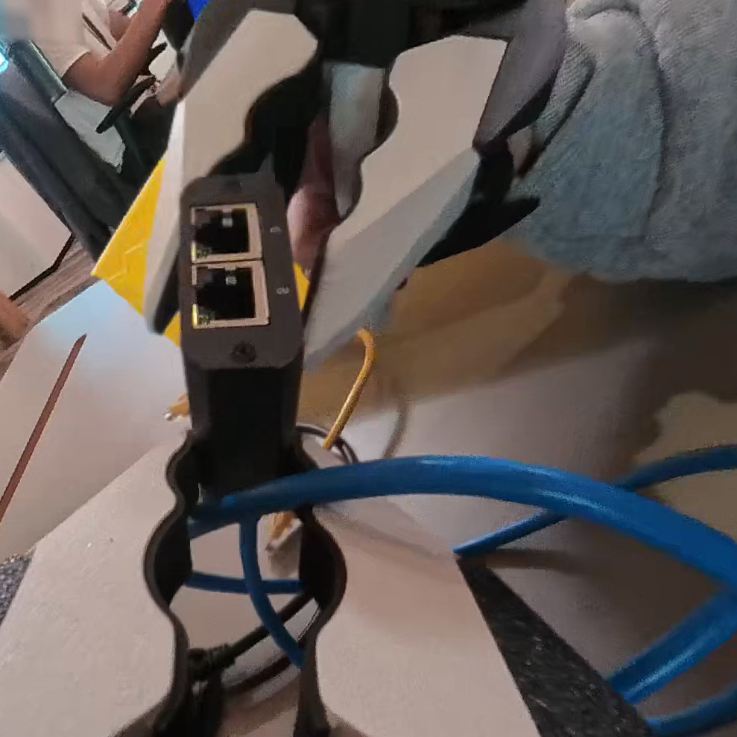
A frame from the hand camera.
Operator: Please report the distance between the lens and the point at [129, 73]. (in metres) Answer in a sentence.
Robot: It's about 1.891 m away.
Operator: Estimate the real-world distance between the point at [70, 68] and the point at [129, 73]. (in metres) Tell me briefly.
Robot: 0.169 m
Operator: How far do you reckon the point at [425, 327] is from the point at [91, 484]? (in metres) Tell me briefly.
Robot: approx 0.270 m
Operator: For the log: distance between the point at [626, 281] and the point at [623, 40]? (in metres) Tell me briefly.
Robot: Just about 0.102 m.
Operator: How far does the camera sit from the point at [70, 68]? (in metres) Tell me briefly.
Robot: About 1.801 m from the camera.
